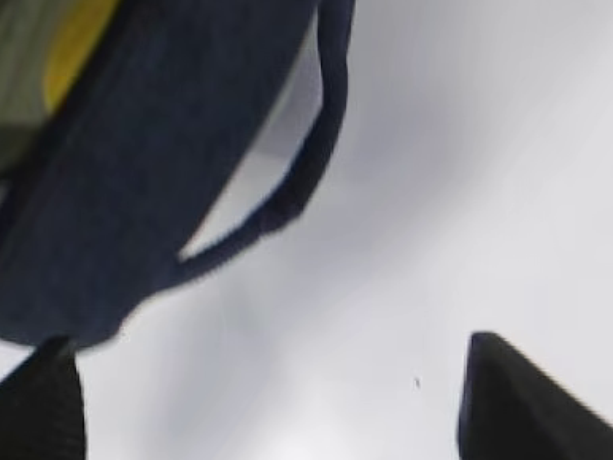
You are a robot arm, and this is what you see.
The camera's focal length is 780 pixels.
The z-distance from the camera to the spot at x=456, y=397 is 33.6 cm.
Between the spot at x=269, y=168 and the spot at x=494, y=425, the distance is 25.0 cm.
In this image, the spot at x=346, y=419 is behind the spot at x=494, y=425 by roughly 25.0 cm.
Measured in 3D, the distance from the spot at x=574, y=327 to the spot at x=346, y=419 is 10.6 cm.
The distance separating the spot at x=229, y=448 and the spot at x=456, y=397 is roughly 11.4 cm.
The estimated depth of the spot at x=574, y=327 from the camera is 31.8 cm.
